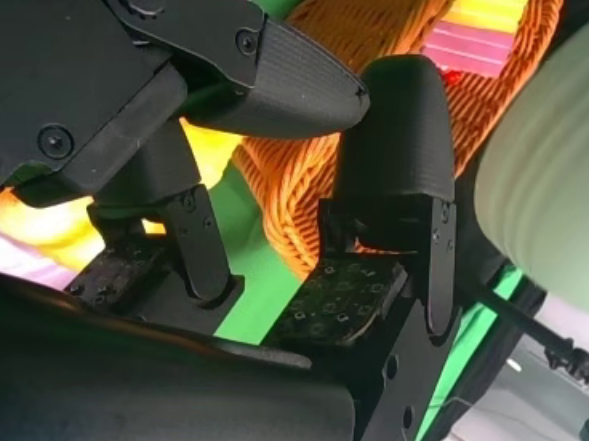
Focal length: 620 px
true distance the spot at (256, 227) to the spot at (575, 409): 4.8 ft
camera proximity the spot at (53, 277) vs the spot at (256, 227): the spot at (53, 277)
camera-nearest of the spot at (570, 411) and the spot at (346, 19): the spot at (346, 19)
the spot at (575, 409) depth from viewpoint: 5.2 ft
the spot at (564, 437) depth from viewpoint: 5.3 ft
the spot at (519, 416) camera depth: 5.7 ft
